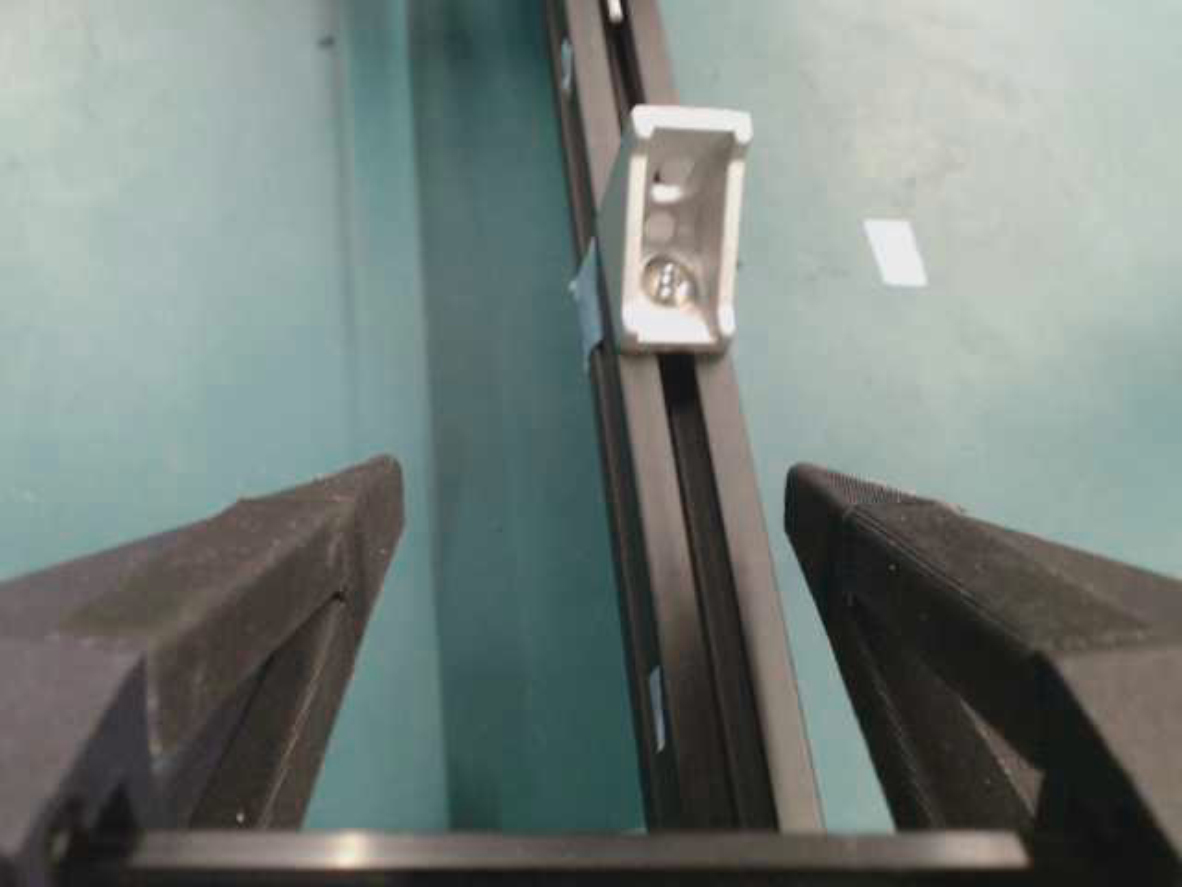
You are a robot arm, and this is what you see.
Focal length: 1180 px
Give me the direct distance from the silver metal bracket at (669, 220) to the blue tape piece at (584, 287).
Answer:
22 millimetres
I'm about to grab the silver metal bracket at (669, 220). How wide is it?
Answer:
24 millimetres
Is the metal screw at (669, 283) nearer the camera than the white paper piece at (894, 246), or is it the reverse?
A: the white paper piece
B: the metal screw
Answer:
B
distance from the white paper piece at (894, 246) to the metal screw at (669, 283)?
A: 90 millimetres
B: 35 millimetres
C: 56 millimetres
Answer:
A
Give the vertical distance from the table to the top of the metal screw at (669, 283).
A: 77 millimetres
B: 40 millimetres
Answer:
B
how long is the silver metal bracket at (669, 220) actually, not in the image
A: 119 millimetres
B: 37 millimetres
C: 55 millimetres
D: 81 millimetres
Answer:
B
